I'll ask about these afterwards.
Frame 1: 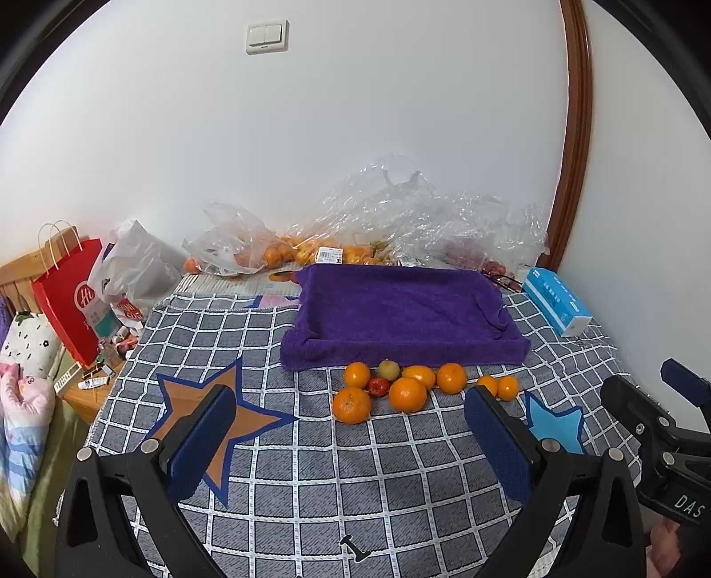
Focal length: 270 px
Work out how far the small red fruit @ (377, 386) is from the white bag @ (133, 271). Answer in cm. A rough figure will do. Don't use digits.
fifty-six centimetres
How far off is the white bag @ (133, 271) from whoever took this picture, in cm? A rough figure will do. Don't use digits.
forty-six centimetres
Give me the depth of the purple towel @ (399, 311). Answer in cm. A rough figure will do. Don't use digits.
forty-five centimetres
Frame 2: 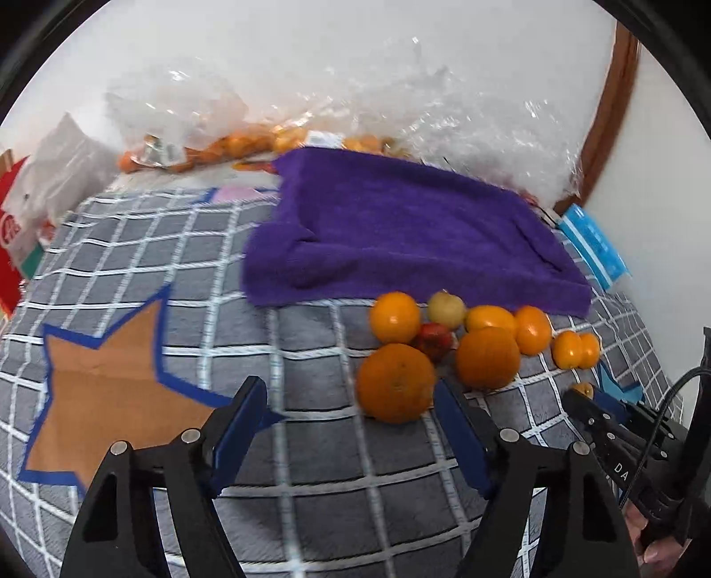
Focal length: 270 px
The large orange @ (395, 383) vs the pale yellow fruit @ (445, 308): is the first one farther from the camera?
nope
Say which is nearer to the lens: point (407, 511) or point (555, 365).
point (407, 511)
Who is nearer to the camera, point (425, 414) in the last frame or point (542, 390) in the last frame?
point (425, 414) in the last frame
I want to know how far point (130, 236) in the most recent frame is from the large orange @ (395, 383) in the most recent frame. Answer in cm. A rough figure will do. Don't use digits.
twenty-six centimetres
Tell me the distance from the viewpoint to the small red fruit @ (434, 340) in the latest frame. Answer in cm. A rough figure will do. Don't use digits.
sixteen centimetres
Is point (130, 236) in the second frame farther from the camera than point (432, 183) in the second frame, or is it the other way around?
point (432, 183) in the second frame
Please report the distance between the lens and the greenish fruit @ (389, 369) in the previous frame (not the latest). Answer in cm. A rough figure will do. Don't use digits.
thirty-three centimetres
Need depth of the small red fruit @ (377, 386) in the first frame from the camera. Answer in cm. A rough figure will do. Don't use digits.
thirty-one centimetres
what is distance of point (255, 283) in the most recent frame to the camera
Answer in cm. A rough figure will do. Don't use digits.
sixteen centimetres
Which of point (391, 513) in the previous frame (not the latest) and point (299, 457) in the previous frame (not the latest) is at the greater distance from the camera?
point (299, 457) in the previous frame (not the latest)
